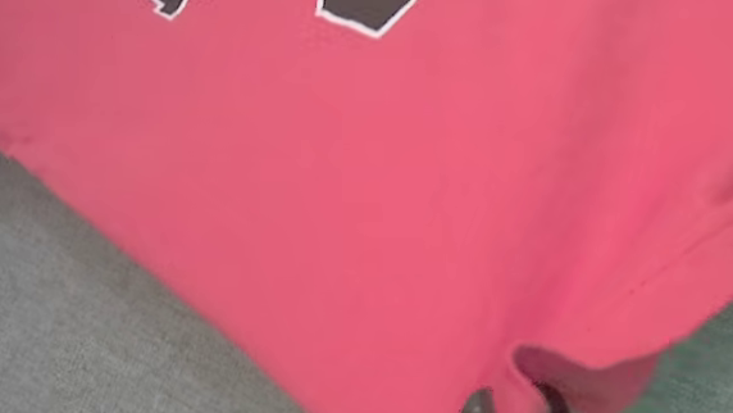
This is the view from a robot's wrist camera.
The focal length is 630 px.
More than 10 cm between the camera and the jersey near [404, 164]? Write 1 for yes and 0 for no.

1

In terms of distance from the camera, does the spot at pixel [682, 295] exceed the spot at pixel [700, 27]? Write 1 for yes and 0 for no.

0

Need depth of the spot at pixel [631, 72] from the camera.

18.0 cm.

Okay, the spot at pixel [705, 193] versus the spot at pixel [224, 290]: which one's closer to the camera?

The spot at pixel [705, 193].

